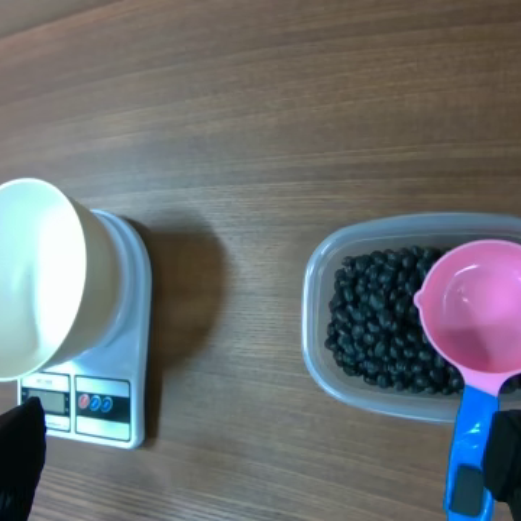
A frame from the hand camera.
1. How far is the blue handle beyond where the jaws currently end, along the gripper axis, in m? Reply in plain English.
Projected onto the approach axis, the distance from the fingertips to the blue handle comes to 0.114 m.
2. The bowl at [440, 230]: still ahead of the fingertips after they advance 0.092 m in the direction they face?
yes
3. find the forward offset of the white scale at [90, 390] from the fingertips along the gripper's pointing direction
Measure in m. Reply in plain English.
The forward distance from the fingertips along the gripper's axis to the white scale is 0.271 m.
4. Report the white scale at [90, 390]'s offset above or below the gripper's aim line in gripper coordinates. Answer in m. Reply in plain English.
For the arm to point straight at the white scale at [90, 390], its up/down shift in the gripper frame is 0.219 m down.
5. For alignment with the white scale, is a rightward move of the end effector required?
no
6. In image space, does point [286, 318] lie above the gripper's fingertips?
Yes.
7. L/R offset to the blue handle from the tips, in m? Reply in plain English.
To line the gripper up with the blue handle, it needs to move 0.102 m to the right.
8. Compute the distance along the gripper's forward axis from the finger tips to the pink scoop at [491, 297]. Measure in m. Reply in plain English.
The forward offset of the pink scoop at [491, 297] from the gripper's fingertips along the gripper's pointing direction is 0.172 m.
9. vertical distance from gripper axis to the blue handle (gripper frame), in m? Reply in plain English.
In the gripper's frame, the blue handle sits relative to its pointing line, up or down, at 0.132 m down.
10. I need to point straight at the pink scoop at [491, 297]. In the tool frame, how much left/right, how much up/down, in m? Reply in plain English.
The sideways and vertical offset from the gripper's axis to the pink scoop at [491, 297] is 0.128 m to the right and 0.064 m down.
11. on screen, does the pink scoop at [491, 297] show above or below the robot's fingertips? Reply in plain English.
In the picture, the pink scoop at [491, 297] is above the robot's fingertips.
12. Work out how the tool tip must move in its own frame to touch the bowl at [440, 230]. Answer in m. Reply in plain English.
The hand-frame displacement from the fingertips to the bowl at [440, 230] is 0.101 m to the right, 0.032 m down and 0.198 m forward.
